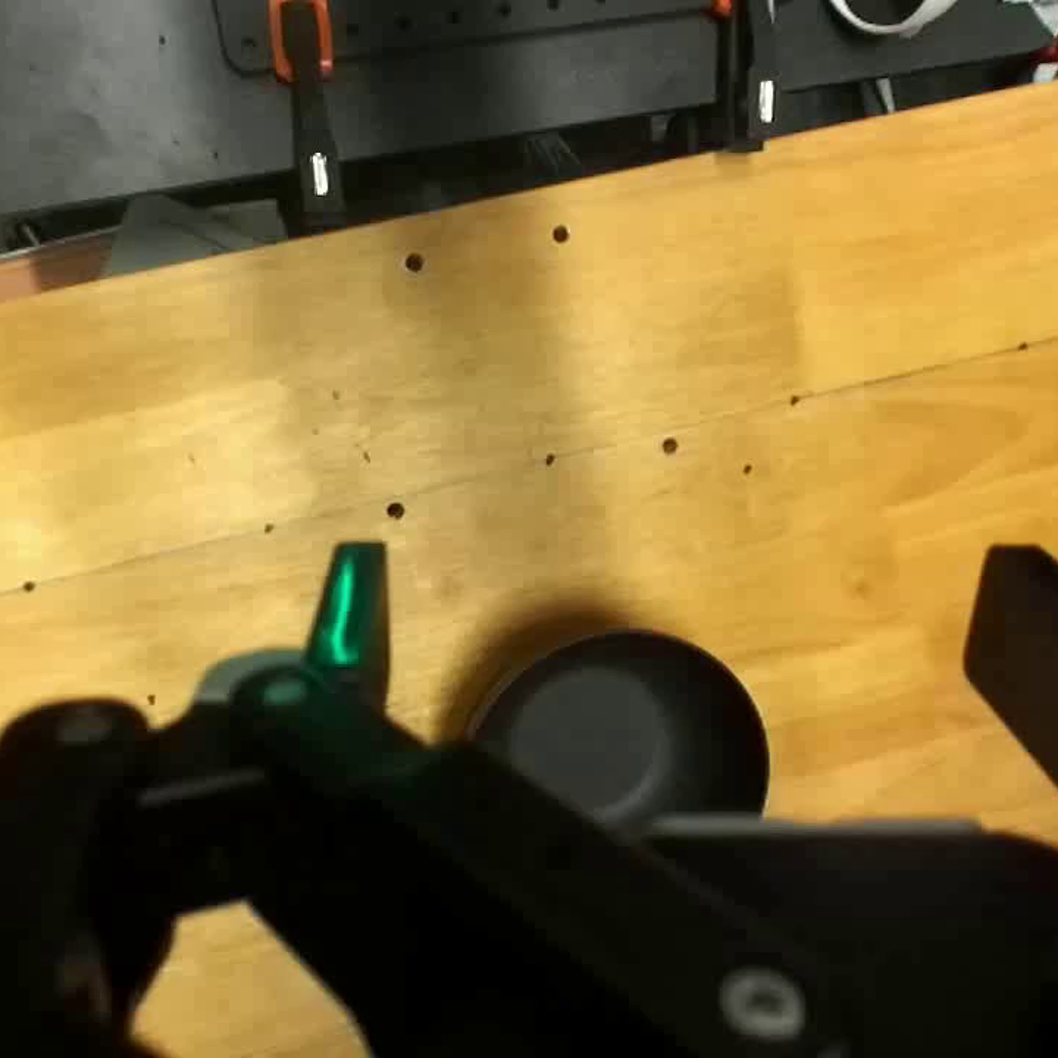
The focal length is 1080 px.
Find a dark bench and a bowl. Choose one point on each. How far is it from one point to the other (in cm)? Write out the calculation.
Dark bench: pixel (77, 105), depth ~ 62.1 cm
Bowl: pixel (600, 728), depth ~ 63.9 cm
Gap in the image plane ~ 47.2 cm
Depth gap = 63.9 - 62.1 = 1.8 cm
Straight-line distance = sqrt(gap in the image plane**2 + depth gap**2) = sqrt(47.2**2 + 1.8**2) = 47.2 cm
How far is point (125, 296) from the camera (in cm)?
56.8
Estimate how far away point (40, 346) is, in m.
0.565
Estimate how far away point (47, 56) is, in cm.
61.6
